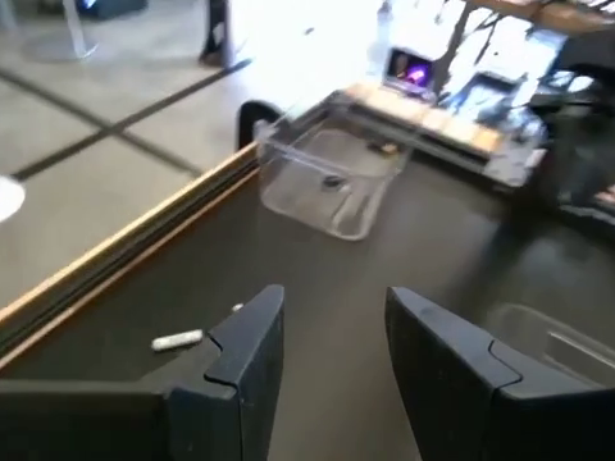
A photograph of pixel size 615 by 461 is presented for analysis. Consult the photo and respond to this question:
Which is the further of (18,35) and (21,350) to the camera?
(18,35)

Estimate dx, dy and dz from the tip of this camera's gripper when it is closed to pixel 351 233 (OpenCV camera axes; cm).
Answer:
(4.8, -1.6, 42.0)

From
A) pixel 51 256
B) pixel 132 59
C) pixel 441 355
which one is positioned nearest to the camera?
pixel 441 355

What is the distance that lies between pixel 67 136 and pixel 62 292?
1.92m

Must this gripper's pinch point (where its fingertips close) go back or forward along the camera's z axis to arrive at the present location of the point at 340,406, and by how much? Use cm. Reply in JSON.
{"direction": "forward", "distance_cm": 25.7}

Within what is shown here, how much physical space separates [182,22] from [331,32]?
119.3cm

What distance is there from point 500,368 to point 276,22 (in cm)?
355.0

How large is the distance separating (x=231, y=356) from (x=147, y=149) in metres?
2.12

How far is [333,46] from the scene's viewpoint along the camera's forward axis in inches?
126.99

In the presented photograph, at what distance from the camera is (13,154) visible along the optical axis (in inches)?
72.81

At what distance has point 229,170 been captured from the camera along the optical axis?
23.18 inches

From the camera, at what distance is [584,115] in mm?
369

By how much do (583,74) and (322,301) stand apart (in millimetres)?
316

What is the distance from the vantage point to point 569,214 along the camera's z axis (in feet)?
2.07

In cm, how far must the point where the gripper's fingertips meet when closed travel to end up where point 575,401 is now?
6.9

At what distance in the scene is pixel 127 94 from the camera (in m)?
2.37

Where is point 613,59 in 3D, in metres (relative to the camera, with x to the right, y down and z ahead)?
(0.242, -0.135, 0.331)

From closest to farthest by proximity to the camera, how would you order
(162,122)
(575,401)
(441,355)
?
(575,401)
(441,355)
(162,122)

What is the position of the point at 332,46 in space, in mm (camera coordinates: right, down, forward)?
(192, -1429, 3230)

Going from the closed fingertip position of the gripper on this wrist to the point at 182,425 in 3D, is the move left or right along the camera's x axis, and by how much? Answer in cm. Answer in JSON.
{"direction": "left", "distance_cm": 1.9}

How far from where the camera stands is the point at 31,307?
1.237 ft

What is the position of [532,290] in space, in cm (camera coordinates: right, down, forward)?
(27.0, 7.2, 50.1)

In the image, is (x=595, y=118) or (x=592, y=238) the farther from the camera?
(x=592, y=238)

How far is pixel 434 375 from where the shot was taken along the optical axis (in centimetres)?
7.6

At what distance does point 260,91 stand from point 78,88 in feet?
3.46

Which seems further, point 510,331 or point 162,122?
point 162,122

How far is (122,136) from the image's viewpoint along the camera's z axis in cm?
205.6
